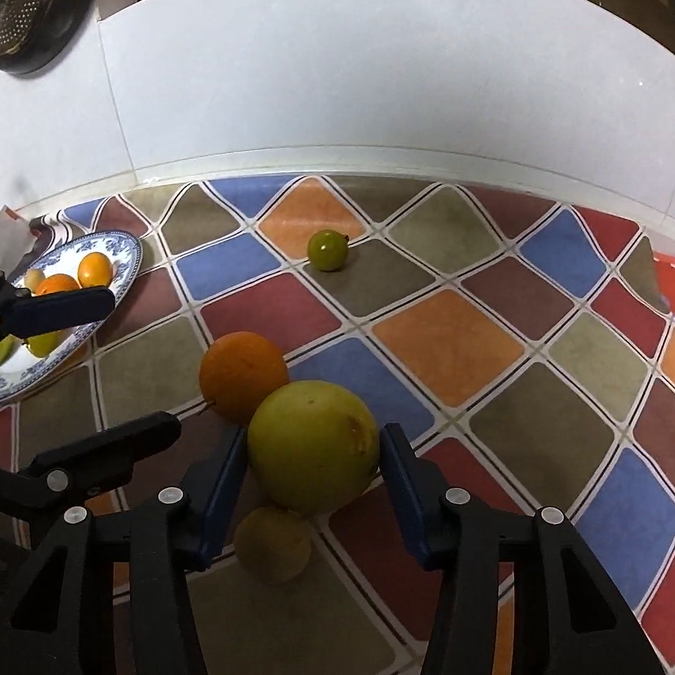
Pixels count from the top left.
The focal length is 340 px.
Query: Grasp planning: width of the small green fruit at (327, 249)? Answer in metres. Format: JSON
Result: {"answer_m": 0.03}
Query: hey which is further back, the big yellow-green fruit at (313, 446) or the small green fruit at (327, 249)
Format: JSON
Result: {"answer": "small green fruit"}
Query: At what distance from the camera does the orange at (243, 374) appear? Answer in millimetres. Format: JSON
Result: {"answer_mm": 132}
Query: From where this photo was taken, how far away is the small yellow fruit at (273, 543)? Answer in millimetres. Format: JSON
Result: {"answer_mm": 96}
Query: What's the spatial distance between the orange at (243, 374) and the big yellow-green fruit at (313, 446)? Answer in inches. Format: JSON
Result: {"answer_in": 2}
